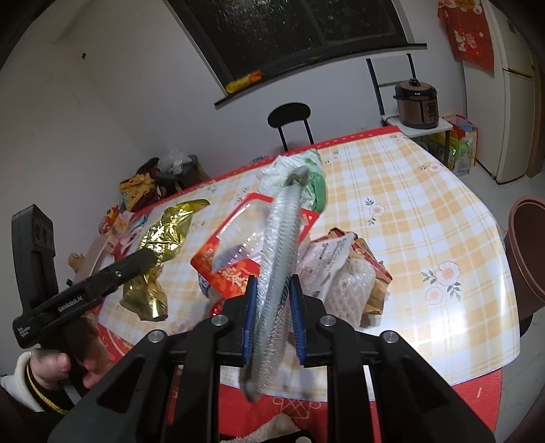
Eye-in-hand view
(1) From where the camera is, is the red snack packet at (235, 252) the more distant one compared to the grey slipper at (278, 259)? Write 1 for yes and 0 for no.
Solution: 1
